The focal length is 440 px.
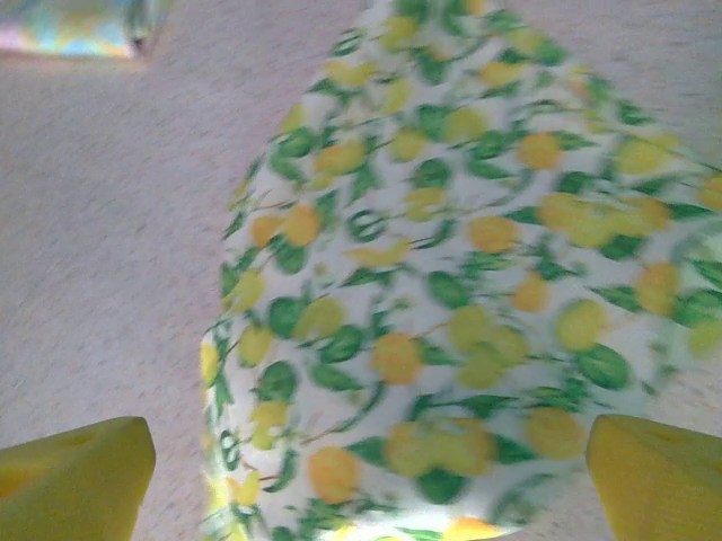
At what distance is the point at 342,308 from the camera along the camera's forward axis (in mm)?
210

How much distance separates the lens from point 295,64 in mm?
310

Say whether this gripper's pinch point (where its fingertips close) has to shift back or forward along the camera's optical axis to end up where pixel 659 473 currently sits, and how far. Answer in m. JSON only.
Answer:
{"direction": "back", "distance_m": 0.020}

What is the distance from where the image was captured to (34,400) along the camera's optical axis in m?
0.343

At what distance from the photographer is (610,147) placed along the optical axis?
219 mm

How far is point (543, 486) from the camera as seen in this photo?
0.163 meters

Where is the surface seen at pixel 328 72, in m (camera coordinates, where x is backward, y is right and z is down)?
(-0.254, -0.020, -0.117)

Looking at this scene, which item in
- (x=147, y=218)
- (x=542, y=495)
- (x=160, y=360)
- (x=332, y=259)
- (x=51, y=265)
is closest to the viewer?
(x=542, y=495)

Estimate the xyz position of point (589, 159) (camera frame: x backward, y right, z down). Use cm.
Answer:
(-22.1, 11.4, -5.8)

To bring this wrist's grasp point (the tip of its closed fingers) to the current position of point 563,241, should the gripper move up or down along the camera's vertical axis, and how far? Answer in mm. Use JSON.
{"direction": "up", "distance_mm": 50}

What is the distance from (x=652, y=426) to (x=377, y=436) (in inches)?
4.39

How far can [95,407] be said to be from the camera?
32.1 centimetres

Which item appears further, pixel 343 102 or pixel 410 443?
pixel 343 102

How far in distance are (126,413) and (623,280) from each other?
31.9 centimetres

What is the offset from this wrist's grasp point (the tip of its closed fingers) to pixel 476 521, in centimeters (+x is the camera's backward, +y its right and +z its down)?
(-6.9, 4.1, 5.6)

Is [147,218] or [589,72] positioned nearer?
[589,72]

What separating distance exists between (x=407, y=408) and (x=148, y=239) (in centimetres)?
24.8

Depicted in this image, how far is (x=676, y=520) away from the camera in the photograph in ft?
0.226

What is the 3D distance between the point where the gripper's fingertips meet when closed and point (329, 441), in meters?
0.096

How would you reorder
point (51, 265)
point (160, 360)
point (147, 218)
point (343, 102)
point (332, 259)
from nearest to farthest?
point (332, 259) < point (343, 102) < point (160, 360) < point (147, 218) < point (51, 265)

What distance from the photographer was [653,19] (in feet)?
0.766

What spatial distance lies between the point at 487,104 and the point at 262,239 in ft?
0.493

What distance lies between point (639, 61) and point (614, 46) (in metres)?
0.016

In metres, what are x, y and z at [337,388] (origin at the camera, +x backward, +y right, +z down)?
(-0.190, -0.011, 0.049)

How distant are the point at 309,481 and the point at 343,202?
140 millimetres

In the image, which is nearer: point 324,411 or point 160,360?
point 324,411

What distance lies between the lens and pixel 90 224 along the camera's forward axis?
354mm
